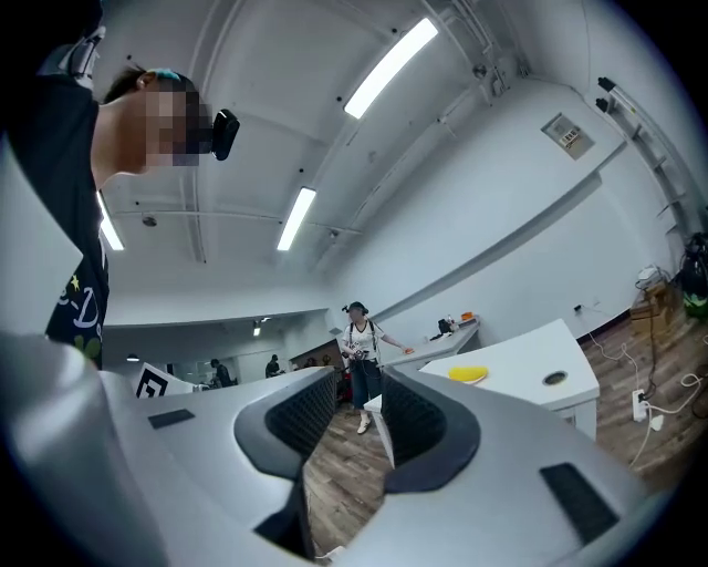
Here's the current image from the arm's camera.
The spot at pixel (x=319, y=200) is at a depth of 2.6 m.
The spot at pixel (x=462, y=156) appears at a camera distance of 1.7 m.
Between the spot at pixel (x=288, y=237) and the corn cob at pixel (x=468, y=374), the one lying at greater depth is the spot at pixel (x=288, y=237).
The spot at pixel (x=451, y=360) appears at a camera distance of 0.8 m.
In terms of distance to the camera, between the spot at pixel (x=220, y=254) and the spot at pixel (x=436, y=194) the larger belongs to the spot at pixel (x=220, y=254).
